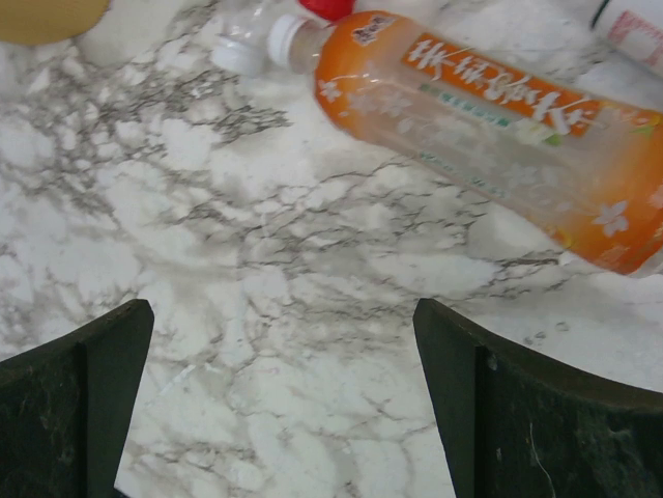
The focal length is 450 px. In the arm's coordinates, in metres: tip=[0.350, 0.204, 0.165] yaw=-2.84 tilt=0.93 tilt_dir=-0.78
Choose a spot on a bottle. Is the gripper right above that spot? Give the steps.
Bottle: at (612, 173)
Going straight down, the gripper lands at: (419, 262)
Offset right in the picture ≈ 0.095 m
Offset up in the picture ≈ 0.045 m
Picture right, in the arm's axes = (cos(yaw), sin(yaw)) = (cos(-2.84), sin(-2.84)) = (-0.955, -0.297)
Picture up, in the arm's axes = (-sin(yaw), cos(yaw)) = (0.297, -0.955)
Move = offset right × picture right + offset up × picture up = 0.095 × (-0.955, -0.297) + 0.045 × (0.297, -0.955) = (-0.077, -0.071) m
New position = tip + move = (0.350, 0.204) + (-0.077, -0.071) = (0.273, 0.133) m
Distance to move = √((-0.077)² + (-0.071)²) = 0.105 m
Lined up (within 0.02 m)? 0.105 ≥ 0.02, so no
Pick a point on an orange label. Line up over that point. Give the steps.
Orange label: at (490, 80)
Going straight down, the gripper lands at: (419, 262)
Offset right in the picture ≈ 0.049 m
Offset up in the picture ≈ 0.087 m
Picture right, in the arm's axes = (cos(yaw), sin(yaw)) = (cos(-2.84), sin(-2.84)) = (-0.955, -0.297)
Picture up, in the arm's axes = (-sin(yaw), cos(yaw)) = (0.297, -0.955)
Move = offset right × picture right + offset up × picture up = 0.049 × (-0.955, -0.297) + 0.087 × (0.297, -0.955) = (-0.021, -0.098) m
New position = tip + move = (0.350, 0.204) + (-0.021, -0.098) = (0.329, 0.106) m
Distance to move = √((-0.021)² + (-0.098)²) = 0.100 m
Lined up already (within 0.02 m)? 0.100 ≥ 0.02, so no
